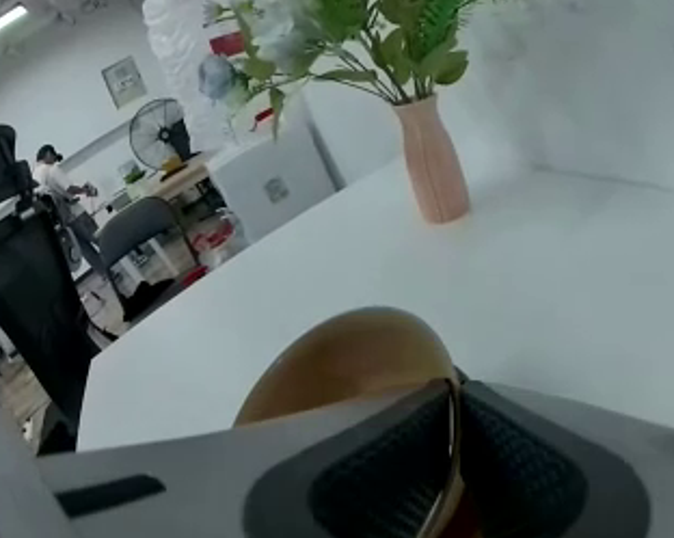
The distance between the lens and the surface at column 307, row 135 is 35.5 in.
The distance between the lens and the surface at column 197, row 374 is 12.9 in.
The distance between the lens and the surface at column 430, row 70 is 9.6 in.
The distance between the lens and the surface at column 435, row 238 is 12.6 in.
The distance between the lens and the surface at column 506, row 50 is 10.7 in.
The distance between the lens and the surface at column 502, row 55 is 11.0 in.
